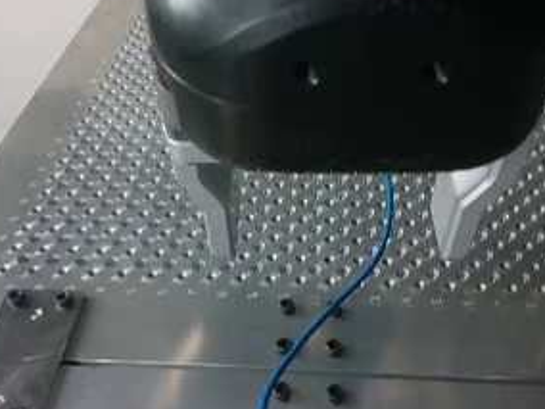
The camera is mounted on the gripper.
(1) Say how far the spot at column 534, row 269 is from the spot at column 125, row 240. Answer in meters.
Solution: roughly 0.287 meters
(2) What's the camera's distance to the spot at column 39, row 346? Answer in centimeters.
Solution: roughly 34.9 centimeters
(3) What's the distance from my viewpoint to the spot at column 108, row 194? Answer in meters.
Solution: roughly 0.459 meters
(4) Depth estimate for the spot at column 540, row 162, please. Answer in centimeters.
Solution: roughly 48.0 centimeters
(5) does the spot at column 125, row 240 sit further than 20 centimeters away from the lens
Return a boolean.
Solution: true
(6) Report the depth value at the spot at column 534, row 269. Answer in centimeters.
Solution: roughly 39.5 centimeters
